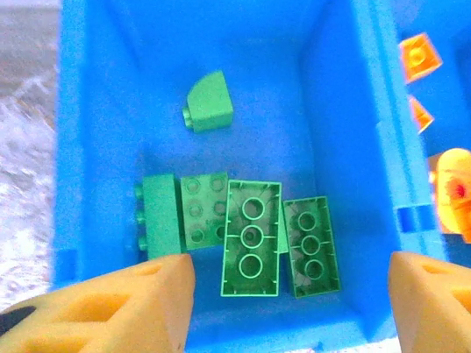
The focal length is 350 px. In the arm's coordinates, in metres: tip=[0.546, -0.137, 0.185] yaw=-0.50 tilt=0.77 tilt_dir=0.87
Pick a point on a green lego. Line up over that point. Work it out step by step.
Green lego: at (314, 270)
Where the gripper would land: (253, 261)
Error right in the image ≈ 0.045 m
Error up in the image ≈ -0.006 m
Image right, in the arm's axes = (cos(yaw), sin(yaw)) = (cos(-0.50), sin(-0.50)) = (0.878, -0.479)
Image up, in the arm's axes = (-sin(yaw), cos(yaw)) = (0.479, 0.878)
Move = error right * image right + error up * image up = 0.045 * (0.878, -0.479) + (-0.006) * (0.479, 0.878) = (0.037, -0.027) m
Goal = tip + move = (0.546, -0.137) + (0.037, -0.027) = (0.583, -0.164) m
Distance to move = sqrt(0.037^2 + (-0.027)^2) = 0.046 m
Lined up before moving (within 0.02 m)? 0.046 >= 0.02, so no
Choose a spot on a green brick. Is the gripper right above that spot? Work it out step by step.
Green brick: at (203, 191)
Where the gripper would land: (253, 261)
Error right in the image ≈ -0.031 m
Error up in the image ≈ 0.045 m
Image right, in the arm's axes = (cos(yaw), sin(yaw)) = (cos(-0.50), sin(-0.50)) = (0.878, -0.479)
Image up, in the arm's axes = (-sin(yaw), cos(yaw)) = (0.479, 0.878)
Move = error right * image right + error up * image up = -0.031 * (0.878, -0.479) + 0.045 * (0.479, 0.878) = (-0.006, 0.054) m
Goal = tip + move = (0.546, -0.137) + (-0.006, 0.054) = (0.540, -0.083) m
Distance to move = sqrt((-0.006)^2 + 0.054^2) = 0.054 m
Lined up (within 0.02 m)? 0.054 >= 0.02, so no
